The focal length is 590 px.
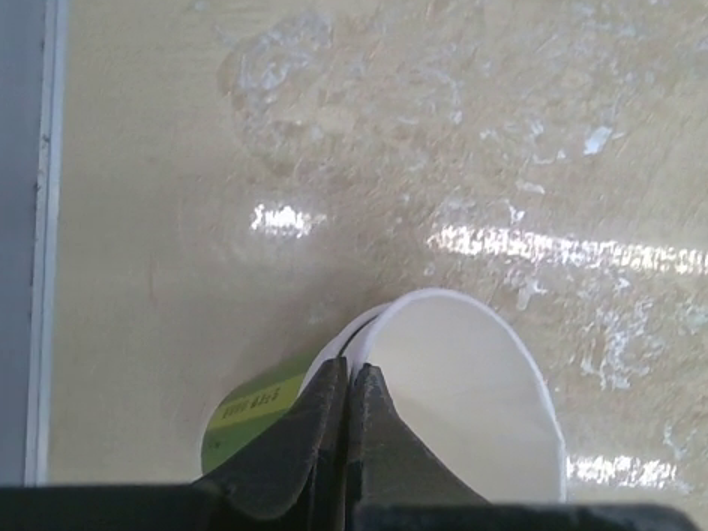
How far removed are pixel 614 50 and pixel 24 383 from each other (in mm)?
318

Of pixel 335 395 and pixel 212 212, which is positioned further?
pixel 212 212

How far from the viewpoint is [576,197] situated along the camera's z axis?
27.4 cm

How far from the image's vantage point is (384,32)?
26.9 cm

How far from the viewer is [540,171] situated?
273 millimetres

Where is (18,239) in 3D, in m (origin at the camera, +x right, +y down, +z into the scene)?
(-0.153, -0.012, 0.275)

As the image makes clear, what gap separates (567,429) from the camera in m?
0.279

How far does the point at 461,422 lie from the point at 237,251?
13.5cm

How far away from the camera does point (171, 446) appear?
0.907 feet

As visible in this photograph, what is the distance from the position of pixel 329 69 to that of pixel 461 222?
93 millimetres

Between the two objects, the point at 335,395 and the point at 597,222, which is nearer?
the point at 335,395

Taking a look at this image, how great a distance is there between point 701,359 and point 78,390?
30.0 cm

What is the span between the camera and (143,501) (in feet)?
0.108

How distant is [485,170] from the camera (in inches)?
10.73

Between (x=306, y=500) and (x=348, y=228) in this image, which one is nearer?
(x=306, y=500)

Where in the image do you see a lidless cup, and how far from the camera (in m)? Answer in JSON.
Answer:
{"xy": [473, 398], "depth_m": 0.191}

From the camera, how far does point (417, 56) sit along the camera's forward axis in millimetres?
270

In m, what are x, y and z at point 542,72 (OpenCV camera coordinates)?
(0.088, -0.090, 0.271)
